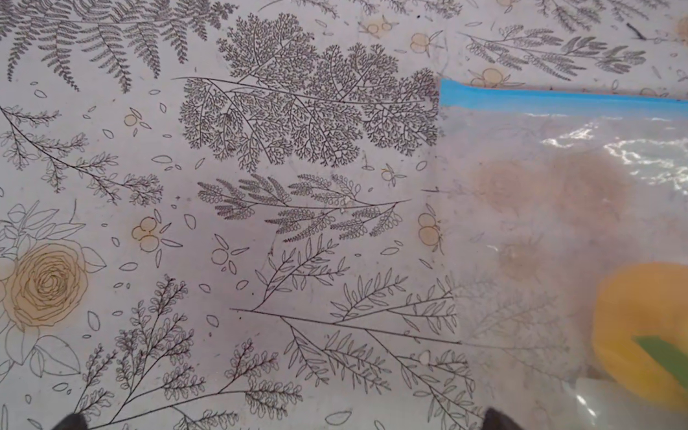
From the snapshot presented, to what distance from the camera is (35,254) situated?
0.203 meters

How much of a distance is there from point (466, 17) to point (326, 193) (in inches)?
5.90

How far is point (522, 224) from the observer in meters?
0.239

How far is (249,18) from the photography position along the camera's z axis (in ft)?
0.885

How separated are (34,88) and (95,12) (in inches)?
2.45

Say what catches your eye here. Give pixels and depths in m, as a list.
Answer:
- floral table (156, 186): 0.223 m

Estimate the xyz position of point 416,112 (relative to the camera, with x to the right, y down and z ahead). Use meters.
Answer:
(0.040, -0.056, 0.257)

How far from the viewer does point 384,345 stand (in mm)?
209

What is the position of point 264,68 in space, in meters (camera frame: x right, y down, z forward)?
(-0.050, -0.083, 0.257)

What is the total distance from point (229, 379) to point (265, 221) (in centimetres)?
7.2

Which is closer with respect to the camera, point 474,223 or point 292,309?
point 292,309

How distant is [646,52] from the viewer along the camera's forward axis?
0.955 feet

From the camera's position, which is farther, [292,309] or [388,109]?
[388,109]

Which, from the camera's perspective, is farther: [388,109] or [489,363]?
[388,109]

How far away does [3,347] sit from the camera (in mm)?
187

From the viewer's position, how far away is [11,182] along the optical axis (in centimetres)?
21.4

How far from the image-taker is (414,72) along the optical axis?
267 mm

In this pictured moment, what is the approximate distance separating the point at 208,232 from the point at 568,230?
0.186 metres
